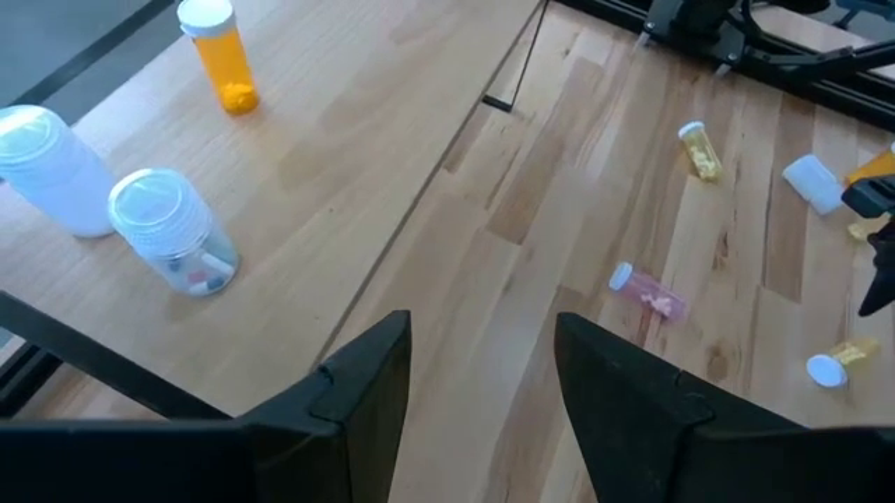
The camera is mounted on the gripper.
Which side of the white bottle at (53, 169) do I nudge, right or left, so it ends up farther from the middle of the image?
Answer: right
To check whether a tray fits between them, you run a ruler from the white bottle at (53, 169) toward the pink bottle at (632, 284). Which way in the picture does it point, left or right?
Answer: right
